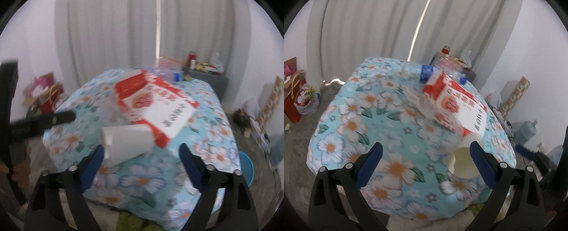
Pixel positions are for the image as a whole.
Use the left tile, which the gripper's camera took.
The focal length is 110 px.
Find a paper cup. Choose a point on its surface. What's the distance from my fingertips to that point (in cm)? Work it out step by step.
Where the fingertips would meet: at (142, 148), depth ~ 12.9 cm
Paper cup: at (125, 144), depth ~ 16.4 cm
Ahead = object depth - fingertip depth = 16.4 - 12.9 = 3.5 cm
Right of the fingertips ~ -2.4 cm
Down from the fingertips ~ 0.4 cm
Straight-line distance = sqrt(ahead**2 + right**2 + down**2) = sqrt(3.5**2 + (-2.4)**2 + 0.4**2) = 4.3 cm
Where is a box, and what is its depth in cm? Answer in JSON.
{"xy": [156, 106], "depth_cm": 27.7}
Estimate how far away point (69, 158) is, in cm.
18.6
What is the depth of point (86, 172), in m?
0.070
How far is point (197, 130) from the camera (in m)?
0.251
